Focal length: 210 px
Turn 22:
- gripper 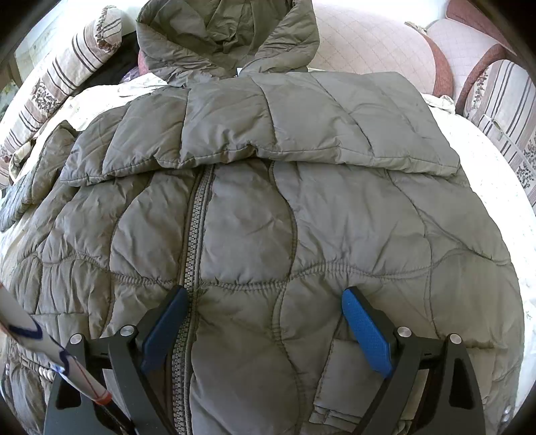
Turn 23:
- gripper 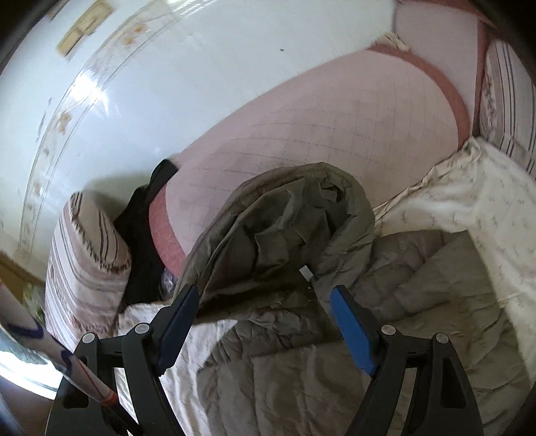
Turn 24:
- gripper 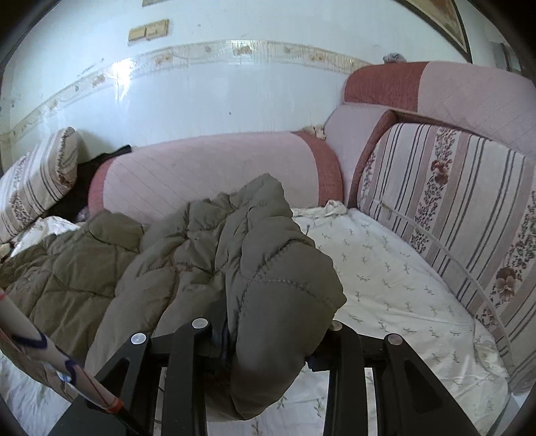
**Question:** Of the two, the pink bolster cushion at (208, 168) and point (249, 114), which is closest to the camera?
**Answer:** The pink bolster cushion at (208, 168)

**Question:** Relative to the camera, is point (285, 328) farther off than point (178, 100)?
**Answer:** Nope

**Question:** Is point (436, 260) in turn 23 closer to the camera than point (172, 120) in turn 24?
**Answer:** Yep

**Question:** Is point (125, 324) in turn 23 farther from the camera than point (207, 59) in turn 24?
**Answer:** Nope

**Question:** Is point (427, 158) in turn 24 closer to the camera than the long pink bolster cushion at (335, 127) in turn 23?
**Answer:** Nope

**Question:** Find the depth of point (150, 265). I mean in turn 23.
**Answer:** 46.6 centimetres

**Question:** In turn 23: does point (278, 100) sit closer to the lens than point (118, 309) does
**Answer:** Yep

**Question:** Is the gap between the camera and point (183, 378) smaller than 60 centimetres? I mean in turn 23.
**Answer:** Yep

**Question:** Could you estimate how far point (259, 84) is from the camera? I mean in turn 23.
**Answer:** 42.7 centimetres

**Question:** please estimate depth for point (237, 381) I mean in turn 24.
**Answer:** 6.7 centimetres

